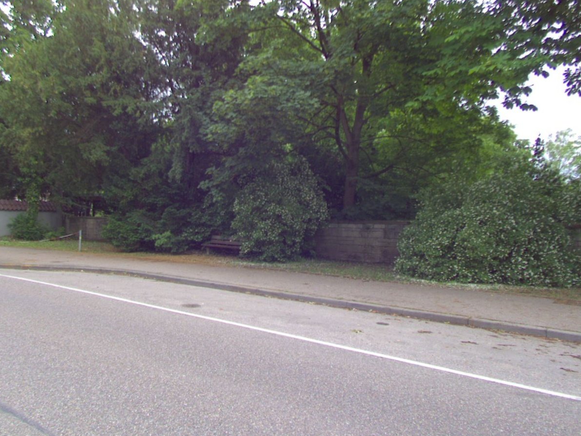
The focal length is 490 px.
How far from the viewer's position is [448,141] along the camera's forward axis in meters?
17.5

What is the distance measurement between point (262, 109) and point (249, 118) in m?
0.37

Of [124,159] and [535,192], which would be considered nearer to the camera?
[535,192]

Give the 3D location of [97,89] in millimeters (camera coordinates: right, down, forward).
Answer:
(-6303, -4081, 15169)

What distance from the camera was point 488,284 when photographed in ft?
37.0

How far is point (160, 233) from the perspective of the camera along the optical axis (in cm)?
1717

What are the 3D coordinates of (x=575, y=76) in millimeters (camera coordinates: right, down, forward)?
(6516, -3200, 11937)

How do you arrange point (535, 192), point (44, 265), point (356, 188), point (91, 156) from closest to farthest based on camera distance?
point (535, 192) → point (44, 265) → point (91, 156) → point (356, 188)

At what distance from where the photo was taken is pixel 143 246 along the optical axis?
713 inches

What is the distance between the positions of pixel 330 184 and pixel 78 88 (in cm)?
927

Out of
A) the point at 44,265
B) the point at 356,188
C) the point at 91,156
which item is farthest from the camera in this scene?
the point at 356,188

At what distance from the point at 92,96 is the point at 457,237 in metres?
11.9

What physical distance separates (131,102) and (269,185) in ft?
17.6

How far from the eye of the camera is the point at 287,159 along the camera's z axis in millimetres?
17302

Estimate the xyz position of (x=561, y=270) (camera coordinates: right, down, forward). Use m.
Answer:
(5.52, 1.03, 10.81)

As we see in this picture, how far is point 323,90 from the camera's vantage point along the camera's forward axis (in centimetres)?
1120

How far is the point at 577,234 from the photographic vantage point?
12520mm

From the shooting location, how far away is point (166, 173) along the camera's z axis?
17.4 metres

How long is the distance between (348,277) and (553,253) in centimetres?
430

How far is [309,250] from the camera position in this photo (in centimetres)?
1551

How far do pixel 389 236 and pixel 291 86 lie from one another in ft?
20.3

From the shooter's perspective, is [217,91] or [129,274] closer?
[129,274]

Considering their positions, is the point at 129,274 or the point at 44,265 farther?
the point at 44,265
